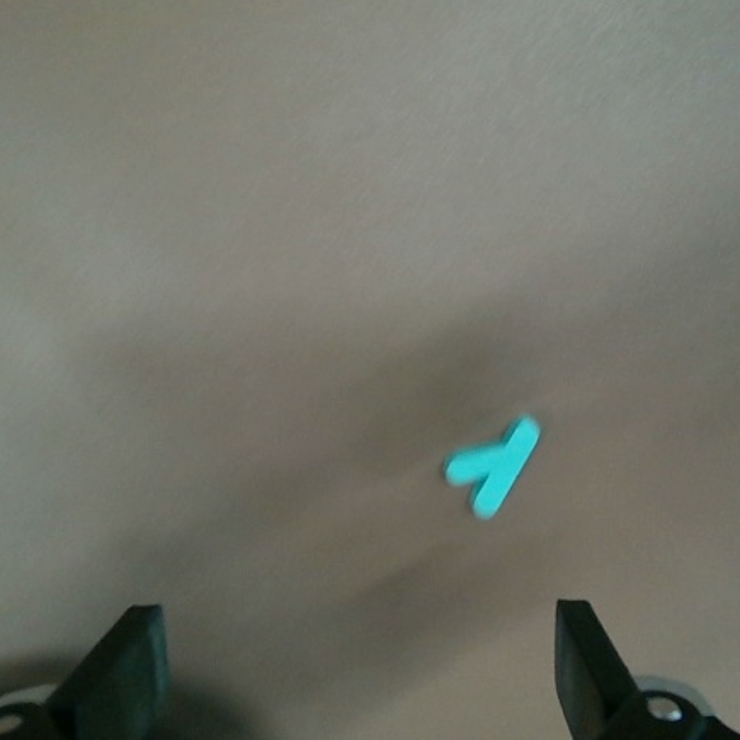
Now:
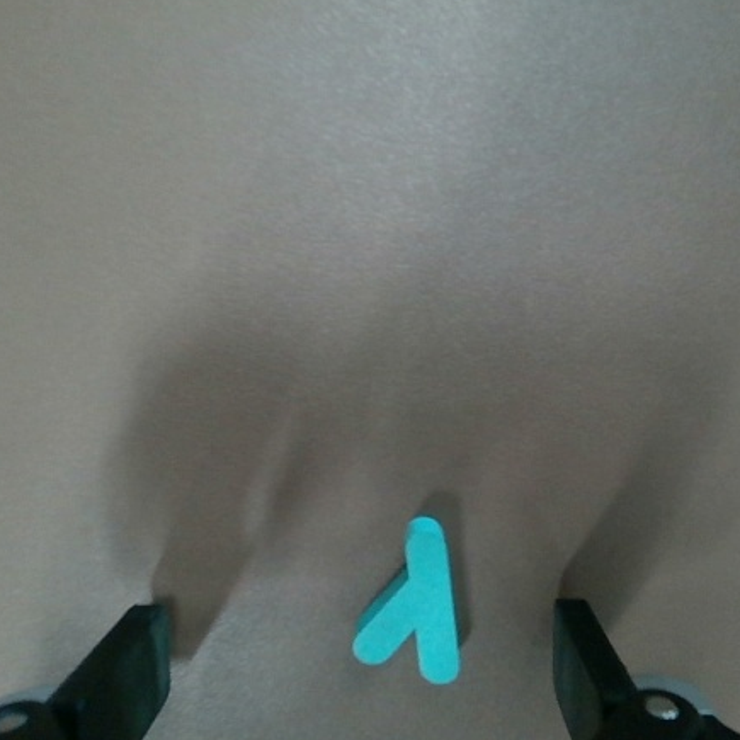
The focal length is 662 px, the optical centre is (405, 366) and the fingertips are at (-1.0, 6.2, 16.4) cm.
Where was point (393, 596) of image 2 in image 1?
[487, 451]
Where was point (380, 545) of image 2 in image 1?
[489, 423]
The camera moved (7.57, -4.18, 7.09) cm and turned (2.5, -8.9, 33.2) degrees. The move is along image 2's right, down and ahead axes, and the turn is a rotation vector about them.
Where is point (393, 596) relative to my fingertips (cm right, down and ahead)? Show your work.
Match in image 1: (487, 451)
Lens distortion: small
Without the rotation = (487, 451) rotated by (-2.5, 8.9, -33.2) degrees = (633, 391)
Parallax in x = 633 − 393 = 240 px
Pixels from centre = 633 − 405 = 228 px
Depth = (focal length × move right − pixels from centre × move ahead) ÷ parallax = (662 × 7.57 − 228 × 7.09) ÷ 240 = (5011.34 − 1616.52) ÷ 240 = 3394.82 ÷ 240 = 14.1 cm
Right of the camera = (x − centre x) × depth ÷ focal length = (393 − 405) × 14.1 ÷ 662 = -0.3 cm
Down from the camera = (y − centre y) × depth ÷ focal length = (596 − 366) × 14.1 ÷ 662 = 4.9 cm
From the fingertips = (right, down, depth) − fingertips = (-0.3, 4.9, 14.1) − (-1.0, 6.2, 16.4) = (0.7, -1.3, -2.3) cm
If I closed now, would that point be between the fingertips? maybe
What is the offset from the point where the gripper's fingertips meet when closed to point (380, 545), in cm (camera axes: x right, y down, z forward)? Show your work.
Match in image 1: (489, 423)
Lens distortion: small
Without the rotation = (489, 423) rotated by (-2.5, 8.9, -33.2) degrees = (618, 366)
Parallax in x = 618 − 380 = 238 px
Pixels from centre = 618 − 405 = 213 px
Depth = (focal length × move right − pixels from centre × move ahead) ÷ parallax = (662 × 7.57 − 213 × 7.09) ÷ 238 = (5011.34 − 1510.17) ÷ 238 = 3501.17 ÷ 238 = 14.7 cm
Right of the camera = (x − centre x) × depth ÷ focal length = (380 − 405) × 14.7 ÷ 662 = -0.6 cm
Down from the camera = (y − centre y) × depth ÷ focal length = (545 − 366) × 14.7 ÷ 662 = 4.0 cm
From the fingertips = (right, down, depth) − fingertips = (-0.6, 4.0, 14.7) − (-1.0, 6.2, 16.4) = (0.4, -2.2, -1.7) cm
If I closed now, would that point be between the fingertips? no
